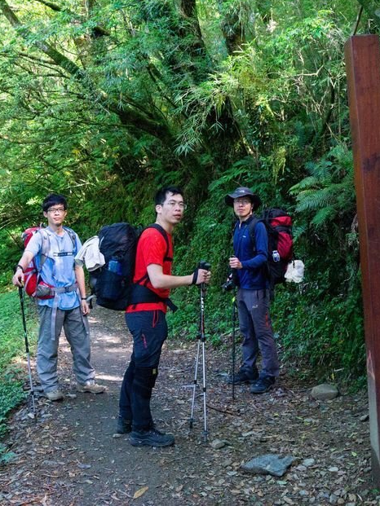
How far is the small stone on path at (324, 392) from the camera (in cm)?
576.2
